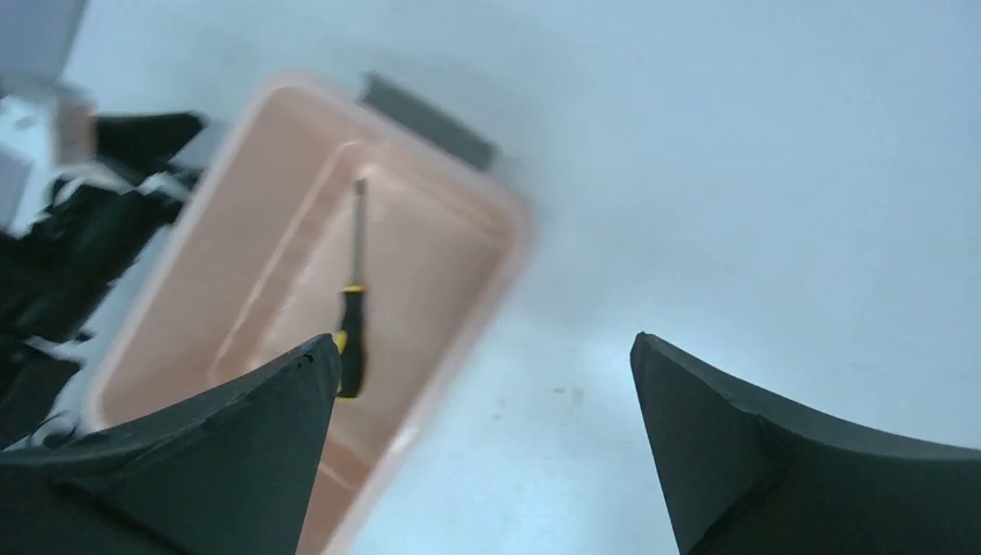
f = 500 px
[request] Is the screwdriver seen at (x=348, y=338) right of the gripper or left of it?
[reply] left
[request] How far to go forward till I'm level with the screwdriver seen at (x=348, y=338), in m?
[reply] 0.168 metres
